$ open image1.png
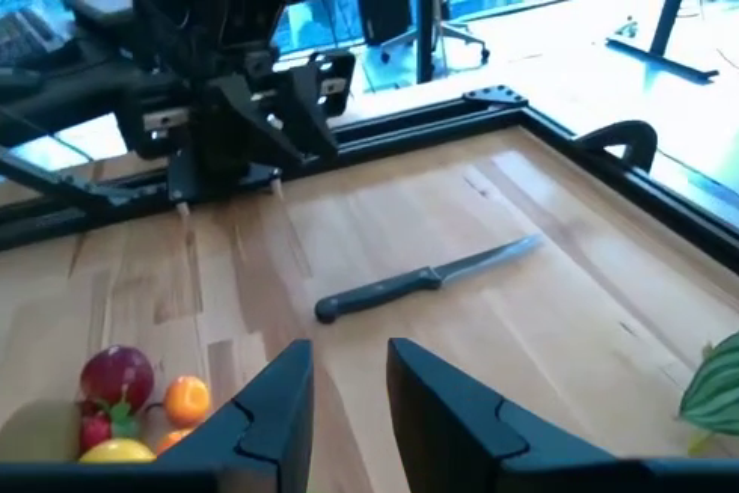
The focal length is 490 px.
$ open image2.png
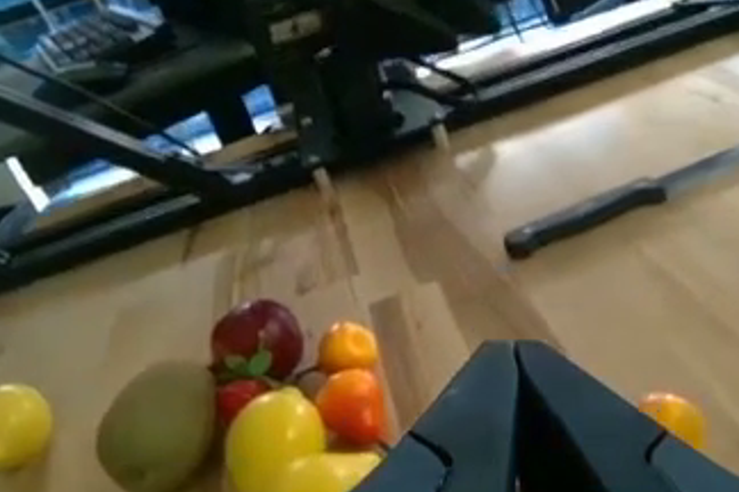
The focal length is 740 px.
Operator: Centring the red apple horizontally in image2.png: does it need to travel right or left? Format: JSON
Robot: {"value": "right"}
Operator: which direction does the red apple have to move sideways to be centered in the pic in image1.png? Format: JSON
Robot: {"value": "right"}
